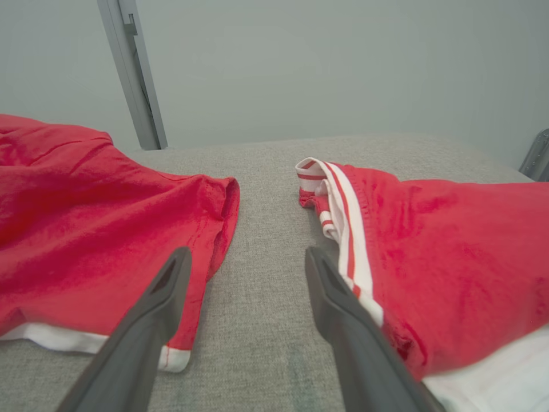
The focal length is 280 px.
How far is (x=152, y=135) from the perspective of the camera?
66.6 cm

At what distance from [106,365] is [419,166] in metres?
0.309

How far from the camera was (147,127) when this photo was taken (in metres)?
0.649

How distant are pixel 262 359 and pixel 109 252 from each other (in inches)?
4.43

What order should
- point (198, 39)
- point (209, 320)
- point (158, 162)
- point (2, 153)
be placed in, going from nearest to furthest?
1. point (209, 320)
2. point (2, 153)
3. point (158, 162)
4. point (198, 39)

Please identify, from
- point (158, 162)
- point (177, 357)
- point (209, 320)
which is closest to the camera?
point (177, 357)

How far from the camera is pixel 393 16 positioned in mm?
600

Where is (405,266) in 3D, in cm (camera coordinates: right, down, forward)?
(6.5, 3.1, 14.7)

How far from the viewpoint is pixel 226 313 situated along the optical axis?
0.143 metres

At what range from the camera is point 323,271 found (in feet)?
0.297

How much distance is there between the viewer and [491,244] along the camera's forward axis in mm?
152

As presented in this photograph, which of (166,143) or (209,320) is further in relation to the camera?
(166,143)

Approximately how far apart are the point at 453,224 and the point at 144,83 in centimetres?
62.9

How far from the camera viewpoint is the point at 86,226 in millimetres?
168

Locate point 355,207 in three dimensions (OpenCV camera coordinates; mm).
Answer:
(48, 1, 176)

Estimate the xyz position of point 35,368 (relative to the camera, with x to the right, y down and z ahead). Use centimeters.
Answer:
(-11.3, 7.7, 11.4)

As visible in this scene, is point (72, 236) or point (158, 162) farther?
point (158, 162)

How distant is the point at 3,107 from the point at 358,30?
0.766 metres

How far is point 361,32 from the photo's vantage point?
60.7 centimetres

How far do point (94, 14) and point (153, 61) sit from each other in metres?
0.127

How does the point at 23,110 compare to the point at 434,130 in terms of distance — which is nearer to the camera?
the point at 23,110

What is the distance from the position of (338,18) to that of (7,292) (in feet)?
2.182

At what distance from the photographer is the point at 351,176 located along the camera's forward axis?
7.86 inches
